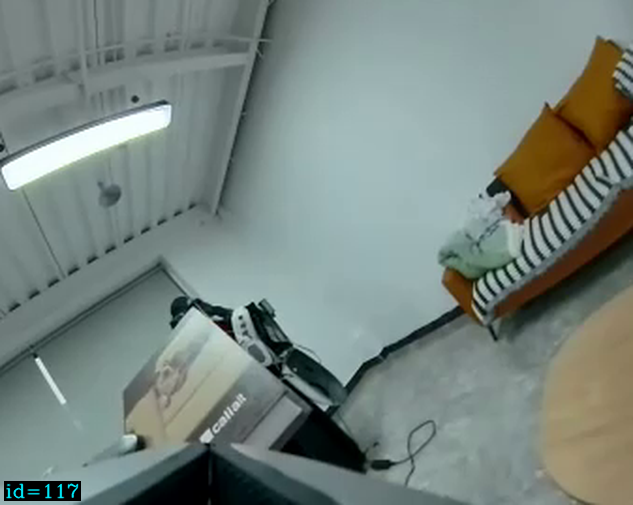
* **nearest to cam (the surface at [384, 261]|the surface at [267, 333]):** the surface at [267, 333]
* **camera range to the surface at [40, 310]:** 4.8 ft
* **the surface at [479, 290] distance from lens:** 4.4 ft
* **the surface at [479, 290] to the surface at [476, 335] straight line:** 1.5 ft
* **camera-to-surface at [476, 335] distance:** 5.5 ft
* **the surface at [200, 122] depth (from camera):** 6.9 ft
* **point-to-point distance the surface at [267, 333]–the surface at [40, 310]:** 6.1 ft
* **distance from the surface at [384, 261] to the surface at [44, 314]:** 8.8 ft
